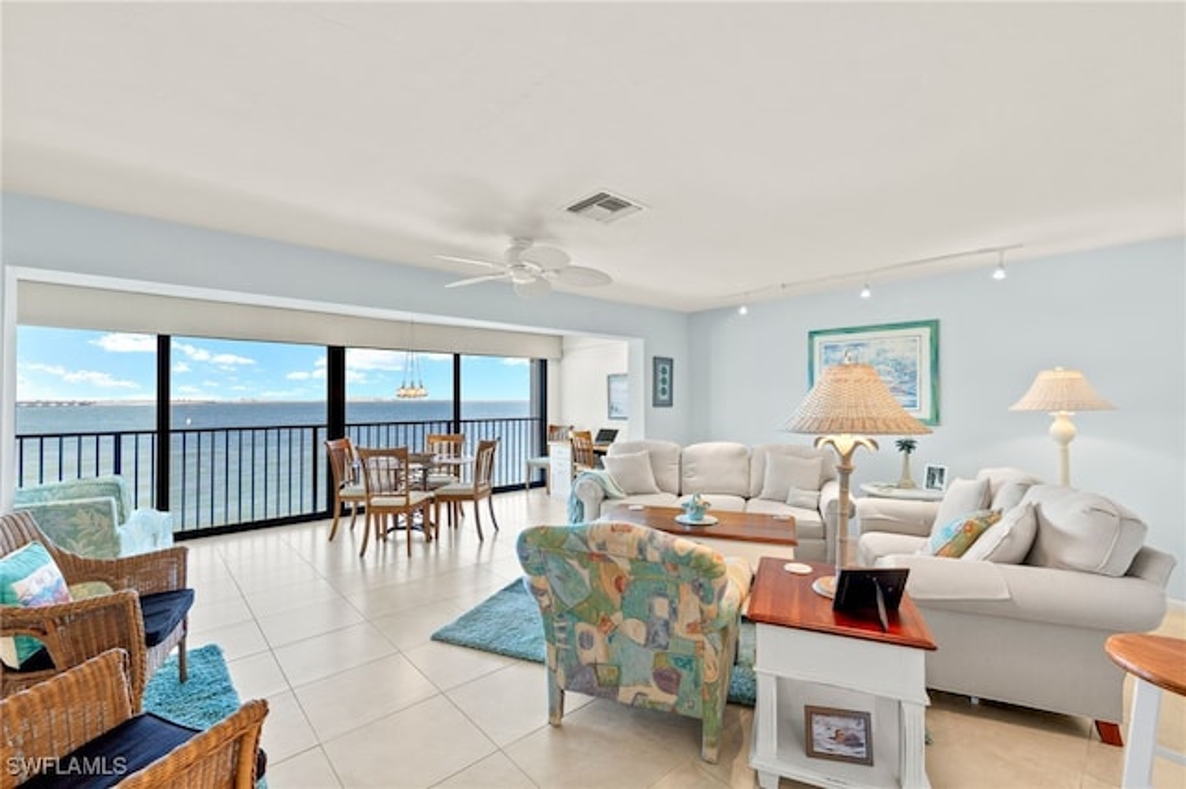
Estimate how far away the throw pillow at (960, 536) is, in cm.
252.8
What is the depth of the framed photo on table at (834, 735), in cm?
179.7
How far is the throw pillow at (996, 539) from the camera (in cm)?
226.4
